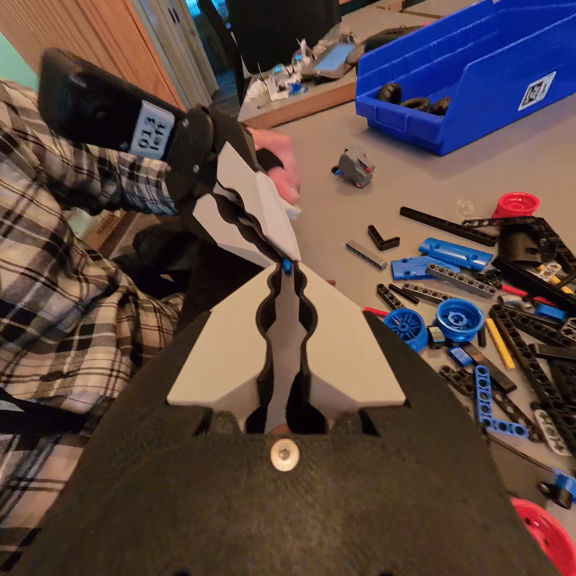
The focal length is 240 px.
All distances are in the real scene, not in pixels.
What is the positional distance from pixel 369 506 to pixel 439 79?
2.129 feet

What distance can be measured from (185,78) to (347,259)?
502.5 cm

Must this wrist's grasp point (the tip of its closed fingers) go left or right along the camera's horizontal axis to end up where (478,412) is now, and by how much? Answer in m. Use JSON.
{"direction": "right", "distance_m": 0.122}

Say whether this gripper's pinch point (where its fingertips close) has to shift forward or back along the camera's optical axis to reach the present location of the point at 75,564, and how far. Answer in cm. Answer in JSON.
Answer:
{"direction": "back", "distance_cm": 11.6}

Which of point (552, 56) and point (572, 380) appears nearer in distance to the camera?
point (572, 380)

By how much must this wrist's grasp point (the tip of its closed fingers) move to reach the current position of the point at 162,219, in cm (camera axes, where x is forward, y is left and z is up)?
(50.8, 34.4, 17.3)

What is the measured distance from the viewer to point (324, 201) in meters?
0.36

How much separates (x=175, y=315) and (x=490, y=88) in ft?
1.68

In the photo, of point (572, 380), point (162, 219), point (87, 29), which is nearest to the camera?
point (572, 380)

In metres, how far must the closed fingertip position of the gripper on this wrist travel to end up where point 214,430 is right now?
0.11

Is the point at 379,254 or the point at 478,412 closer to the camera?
the point at 478,412

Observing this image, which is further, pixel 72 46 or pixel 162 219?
pixel 162 219

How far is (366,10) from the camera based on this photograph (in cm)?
116.6

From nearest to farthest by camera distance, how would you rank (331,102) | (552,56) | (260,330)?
(260,330)
(552,56)
(331,102)

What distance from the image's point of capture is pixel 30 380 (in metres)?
0.17

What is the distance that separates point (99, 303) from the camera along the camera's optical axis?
0.784 ft

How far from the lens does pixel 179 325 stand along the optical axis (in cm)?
26.1

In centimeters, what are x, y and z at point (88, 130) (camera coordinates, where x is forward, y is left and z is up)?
(15.5, 12.8, 10.0)

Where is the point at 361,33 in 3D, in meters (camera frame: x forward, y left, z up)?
(0.872, -0.266, 0.918)

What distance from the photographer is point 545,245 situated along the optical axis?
207 mm

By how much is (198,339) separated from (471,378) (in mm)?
189

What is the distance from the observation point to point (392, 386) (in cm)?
6.7

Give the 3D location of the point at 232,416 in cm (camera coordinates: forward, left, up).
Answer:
(5.9, 1.4, -3.1)

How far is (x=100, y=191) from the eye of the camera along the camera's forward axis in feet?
1.14

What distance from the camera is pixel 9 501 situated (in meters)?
0.15

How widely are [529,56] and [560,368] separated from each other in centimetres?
35.2

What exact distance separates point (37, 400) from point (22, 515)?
69 millimetres
